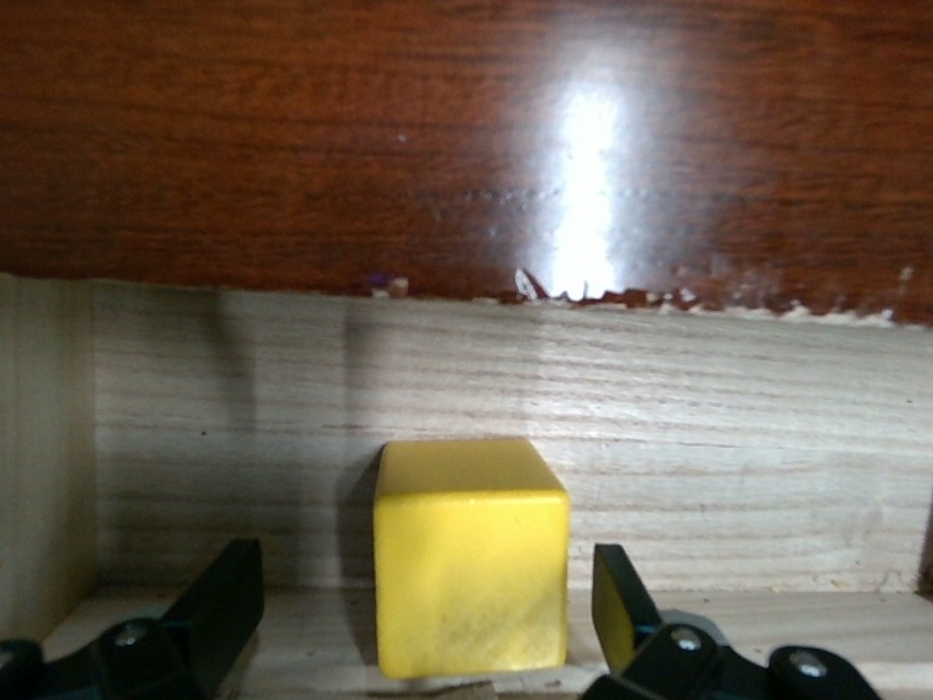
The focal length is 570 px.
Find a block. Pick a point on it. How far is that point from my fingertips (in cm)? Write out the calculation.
Where the fingertips would meet: at (433, 557), depth ≈ 16.4 cm
Block: at (471, 518), depth ≈ 14.5 cm
Ahead = object depth − fingertip depth = 14.5 − 16.4 = -1.9 cm
Right of the fingertips ≈ 1.1 cm
Down from the fingertips ≈ -1.7 cm
Distance = √(ahead² + right² + down²) = √((-1.9)² + 1.1² + (-1.7)²) = 2.8 cm
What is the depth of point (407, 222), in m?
0.095
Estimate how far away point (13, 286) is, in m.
0.143
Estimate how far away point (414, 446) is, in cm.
18.2
